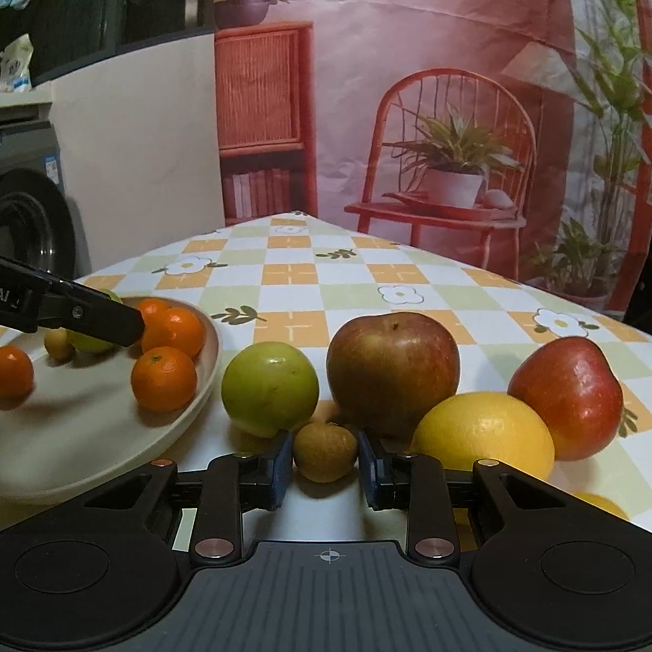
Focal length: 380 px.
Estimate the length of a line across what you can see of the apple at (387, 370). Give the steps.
True size ≈ 6.4 cm
Opposite edges: (344, 416), (435, 320)
Size in the image = √((435 − 344)² + (416 − 320)²) = 132 px
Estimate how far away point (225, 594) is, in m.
0.047
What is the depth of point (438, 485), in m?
0.081
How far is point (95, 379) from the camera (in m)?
0.220
